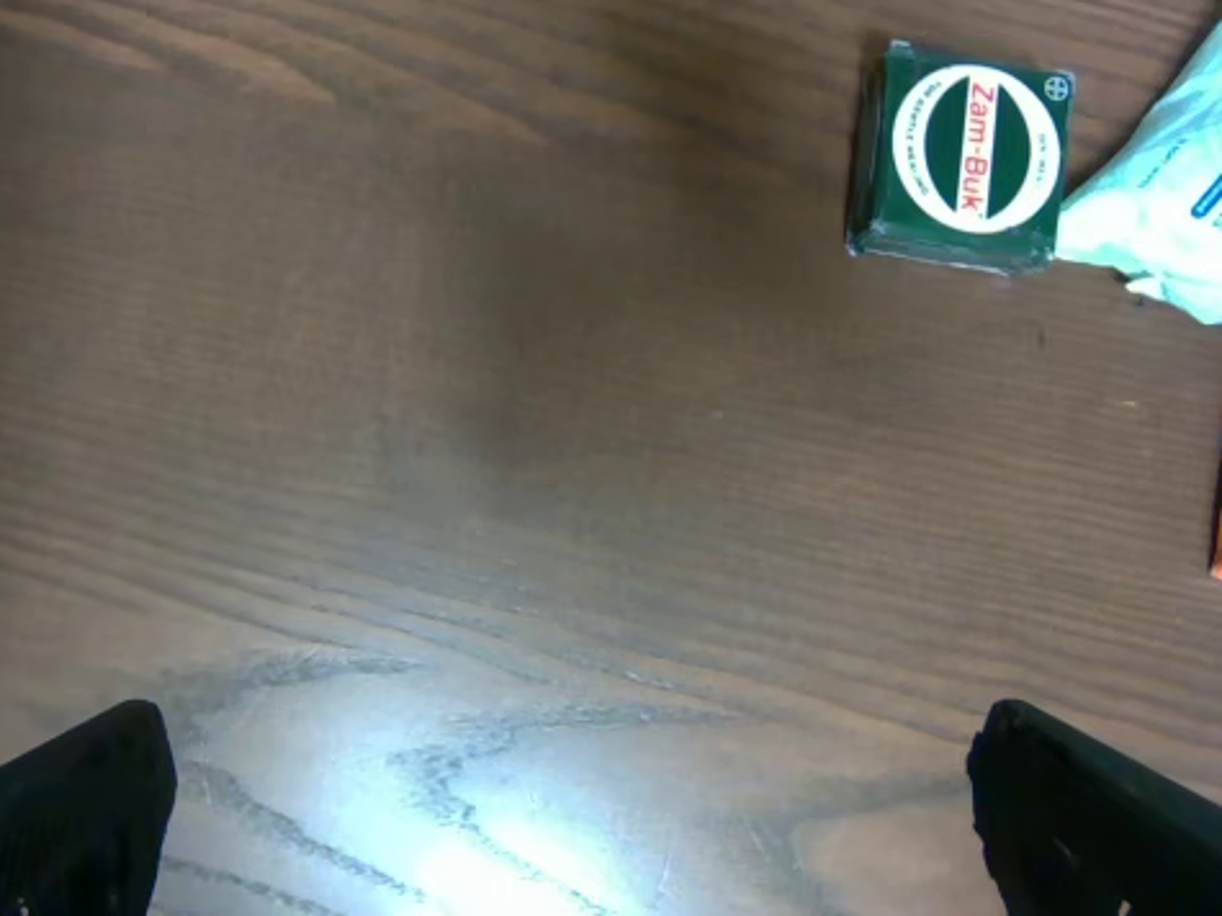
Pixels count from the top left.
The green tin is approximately 6 centimeters in width.
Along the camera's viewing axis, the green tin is 26 centimeters out.
